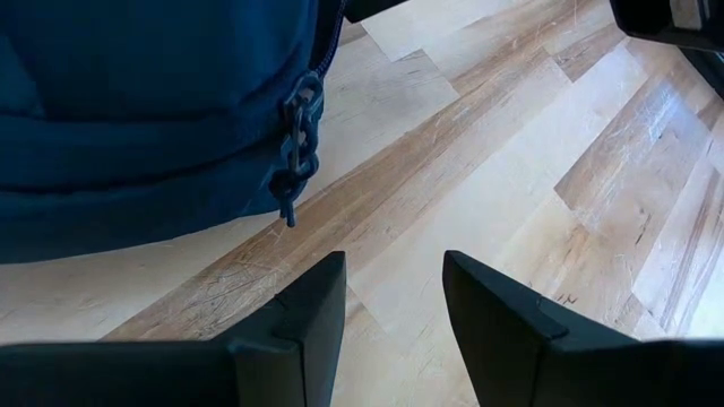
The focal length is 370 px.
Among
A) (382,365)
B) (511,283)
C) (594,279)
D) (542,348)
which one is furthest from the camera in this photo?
(594,279)

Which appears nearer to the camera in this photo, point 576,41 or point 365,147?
point 365,147

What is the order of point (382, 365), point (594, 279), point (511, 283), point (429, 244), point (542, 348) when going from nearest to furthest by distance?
1. point (542, 348)
2. point (511, 283)
3. point (382, 365)
4. point (429, 244)
5. point (594, 279)

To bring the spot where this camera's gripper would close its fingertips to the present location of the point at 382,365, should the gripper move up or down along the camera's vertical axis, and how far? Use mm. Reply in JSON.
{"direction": "down", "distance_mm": 55}

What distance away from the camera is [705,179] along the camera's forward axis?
0.341 meters

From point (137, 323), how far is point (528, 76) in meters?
0.305

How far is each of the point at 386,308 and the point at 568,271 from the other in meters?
0.133

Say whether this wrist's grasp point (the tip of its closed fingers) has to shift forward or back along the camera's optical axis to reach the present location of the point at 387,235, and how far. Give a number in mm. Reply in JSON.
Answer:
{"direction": "forward", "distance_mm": 85}

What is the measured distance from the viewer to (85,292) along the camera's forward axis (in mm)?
137

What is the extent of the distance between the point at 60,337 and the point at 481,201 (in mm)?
212

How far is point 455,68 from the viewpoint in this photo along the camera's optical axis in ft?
0.855

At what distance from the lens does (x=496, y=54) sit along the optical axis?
284 mm

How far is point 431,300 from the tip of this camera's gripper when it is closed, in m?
0.091

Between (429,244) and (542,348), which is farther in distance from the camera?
(429,244)

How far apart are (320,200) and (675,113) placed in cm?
39.1

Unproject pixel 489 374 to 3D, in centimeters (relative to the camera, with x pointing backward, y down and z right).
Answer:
(-7.7, 3.5, 2.6)

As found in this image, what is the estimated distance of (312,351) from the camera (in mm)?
63

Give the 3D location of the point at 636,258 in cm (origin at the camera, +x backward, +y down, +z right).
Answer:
(-26.5, 3.7, 19.8)

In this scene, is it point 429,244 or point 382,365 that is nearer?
point 382,365

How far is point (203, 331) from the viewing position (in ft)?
0.484

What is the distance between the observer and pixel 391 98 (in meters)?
0.228

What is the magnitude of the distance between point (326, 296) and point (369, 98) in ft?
0.558

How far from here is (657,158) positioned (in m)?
0.323

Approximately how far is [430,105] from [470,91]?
0.041 metres

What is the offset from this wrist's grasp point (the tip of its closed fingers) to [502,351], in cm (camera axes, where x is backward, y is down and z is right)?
(3.8, 0.9, 1.7)

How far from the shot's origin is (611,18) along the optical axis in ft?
1.258

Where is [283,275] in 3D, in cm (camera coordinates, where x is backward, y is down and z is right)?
(-16.7, 3.1, -3.7)
